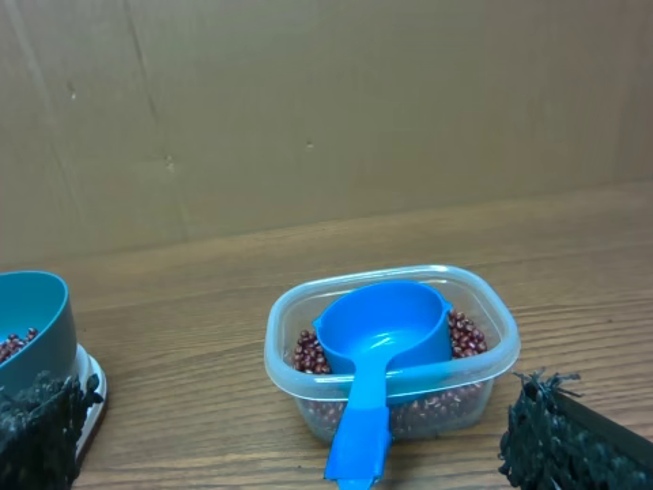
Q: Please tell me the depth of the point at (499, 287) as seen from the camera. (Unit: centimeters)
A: 44.2 centimeters
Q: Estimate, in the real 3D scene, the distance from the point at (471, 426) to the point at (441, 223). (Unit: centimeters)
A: 32.3 centimeters
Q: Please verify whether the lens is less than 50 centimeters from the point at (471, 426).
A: yes
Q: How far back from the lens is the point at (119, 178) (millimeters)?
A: 592 millimeters
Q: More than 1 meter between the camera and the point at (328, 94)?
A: no
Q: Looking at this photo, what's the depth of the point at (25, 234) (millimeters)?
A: 616 millimeters
